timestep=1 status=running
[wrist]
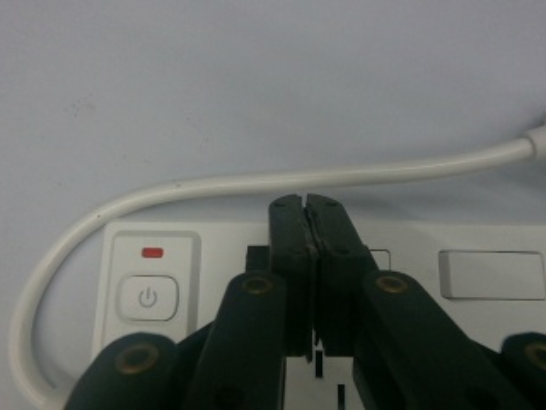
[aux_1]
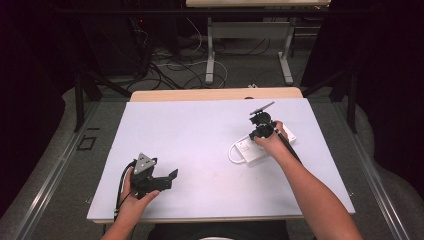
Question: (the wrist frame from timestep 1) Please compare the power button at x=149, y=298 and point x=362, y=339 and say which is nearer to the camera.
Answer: That would be point x=362, y=339.

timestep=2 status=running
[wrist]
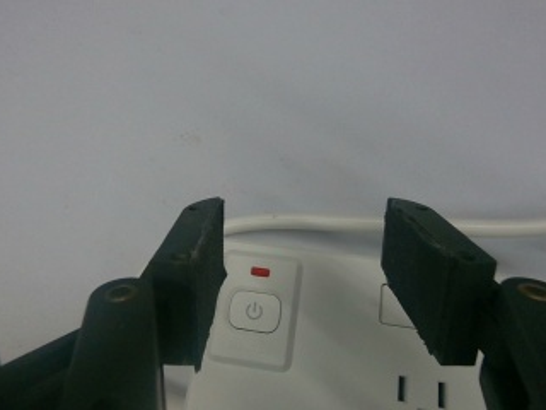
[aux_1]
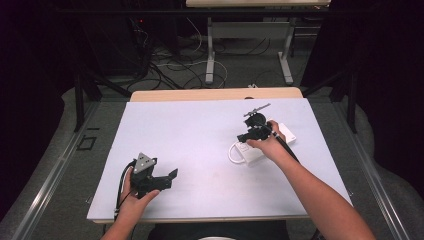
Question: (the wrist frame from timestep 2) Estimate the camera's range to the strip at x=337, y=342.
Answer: Depth: 120 millimetres.

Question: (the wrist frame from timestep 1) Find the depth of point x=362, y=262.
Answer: That's 72 millimetres.

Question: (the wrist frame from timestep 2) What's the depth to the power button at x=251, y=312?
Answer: Around 125 millimetres.

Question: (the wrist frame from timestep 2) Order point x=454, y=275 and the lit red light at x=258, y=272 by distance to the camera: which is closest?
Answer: Looks like point x=454, y=275.

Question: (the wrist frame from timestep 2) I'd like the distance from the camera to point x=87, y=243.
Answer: 165 millimetres.

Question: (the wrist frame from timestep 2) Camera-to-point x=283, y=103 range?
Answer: It's about 181 millimetres away.

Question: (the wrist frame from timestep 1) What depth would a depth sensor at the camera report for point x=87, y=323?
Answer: I'd estimate 133 millimetres.

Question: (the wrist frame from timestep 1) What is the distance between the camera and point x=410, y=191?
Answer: I'd say 134 millimetres.

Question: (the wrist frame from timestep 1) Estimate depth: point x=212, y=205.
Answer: I'd say 135 millimetres.

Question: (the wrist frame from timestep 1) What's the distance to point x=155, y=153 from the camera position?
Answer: Maybe 146 millimetres.

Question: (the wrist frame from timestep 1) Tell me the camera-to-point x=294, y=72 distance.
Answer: It's roughly 148 millimetres from the lens.

